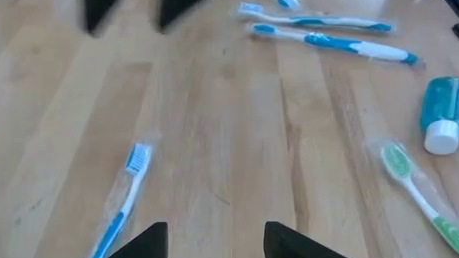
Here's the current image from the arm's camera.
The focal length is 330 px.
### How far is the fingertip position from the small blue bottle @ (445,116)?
roughly 274 mm

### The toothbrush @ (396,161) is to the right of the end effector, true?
Yes

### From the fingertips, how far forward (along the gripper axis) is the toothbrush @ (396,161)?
The toothbrush @ (396,161): 145 mm.

